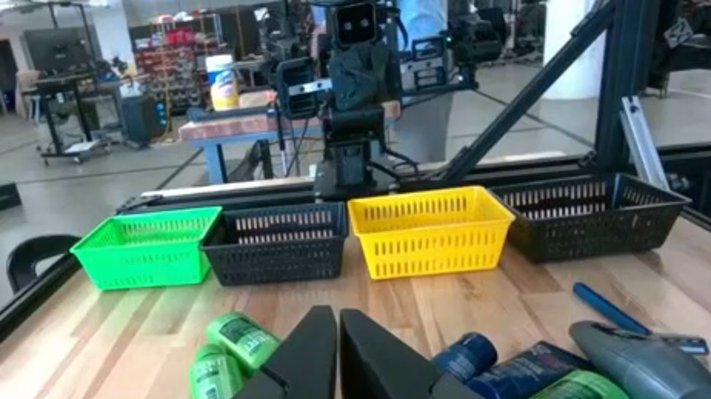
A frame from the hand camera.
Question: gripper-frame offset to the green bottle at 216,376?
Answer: Left 0.066m, down 0.152m, forward 0.212m.

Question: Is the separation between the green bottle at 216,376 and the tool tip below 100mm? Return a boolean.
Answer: False

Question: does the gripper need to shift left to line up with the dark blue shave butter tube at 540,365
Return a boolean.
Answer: False

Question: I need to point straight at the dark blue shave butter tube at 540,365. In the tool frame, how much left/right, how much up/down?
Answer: Right 0.160m, down 0.135m.

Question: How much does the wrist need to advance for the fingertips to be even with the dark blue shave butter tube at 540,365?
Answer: 0.199m.

